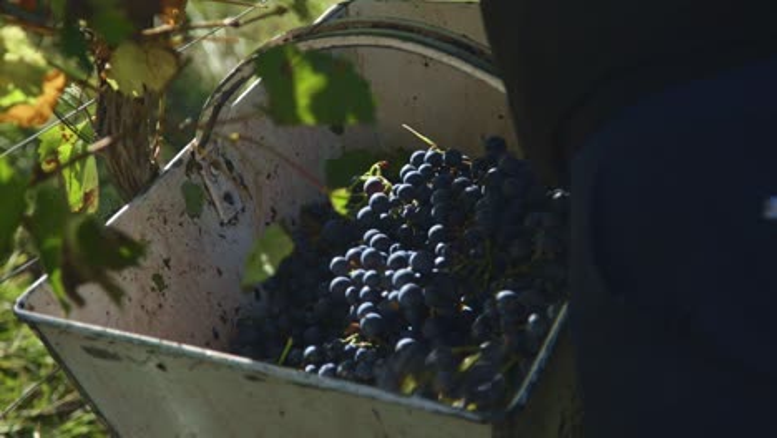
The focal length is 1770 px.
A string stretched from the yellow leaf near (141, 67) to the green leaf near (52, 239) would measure 14 centimeters.
